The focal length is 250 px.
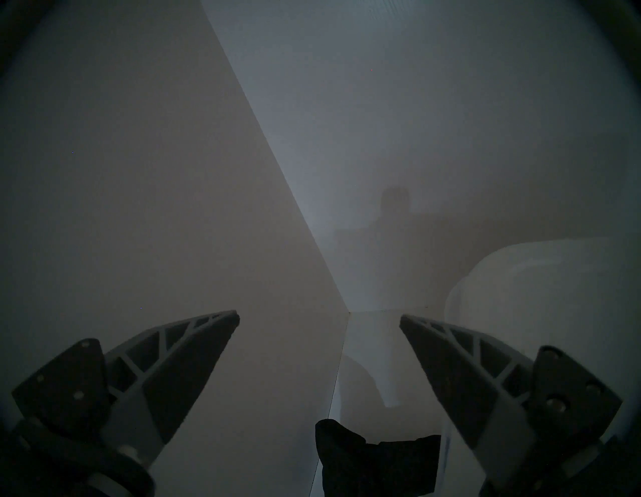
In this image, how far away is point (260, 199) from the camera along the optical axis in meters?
0.285

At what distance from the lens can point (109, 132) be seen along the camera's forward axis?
0.451ft

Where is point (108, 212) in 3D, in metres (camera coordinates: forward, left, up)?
(0.136, 0.134, 0.022)

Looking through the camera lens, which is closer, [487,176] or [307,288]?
[487,176]

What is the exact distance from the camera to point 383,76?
241 mm

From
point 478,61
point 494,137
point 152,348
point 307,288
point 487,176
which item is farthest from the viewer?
point 307,288

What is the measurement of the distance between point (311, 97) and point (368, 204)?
0.155 m

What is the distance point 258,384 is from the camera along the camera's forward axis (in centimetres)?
23.5

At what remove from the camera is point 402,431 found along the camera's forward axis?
0.979 feet

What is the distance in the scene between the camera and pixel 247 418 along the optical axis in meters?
0.214

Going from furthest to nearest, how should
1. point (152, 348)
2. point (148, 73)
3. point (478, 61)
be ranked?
point (478, 61) > point (148, 73) > point (152, 348)

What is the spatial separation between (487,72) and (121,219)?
13.88 inches

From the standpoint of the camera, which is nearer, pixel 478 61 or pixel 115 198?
pixel 115 198

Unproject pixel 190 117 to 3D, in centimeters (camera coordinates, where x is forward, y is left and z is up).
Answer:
(20.5, 11.7, 11.8)

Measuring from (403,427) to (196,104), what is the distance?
457mm

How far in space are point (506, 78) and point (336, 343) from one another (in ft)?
1.452

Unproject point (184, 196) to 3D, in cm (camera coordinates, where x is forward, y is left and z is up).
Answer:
(19.3, 11.1, 4.2)

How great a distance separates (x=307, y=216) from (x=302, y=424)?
0.944ft

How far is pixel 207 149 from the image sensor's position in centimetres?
22.1

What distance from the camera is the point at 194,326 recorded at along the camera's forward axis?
8.4 centimetres

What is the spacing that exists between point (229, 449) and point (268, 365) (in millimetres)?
88

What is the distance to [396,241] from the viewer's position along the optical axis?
1.212 ft

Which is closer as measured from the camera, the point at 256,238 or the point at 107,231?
the point at 107,231
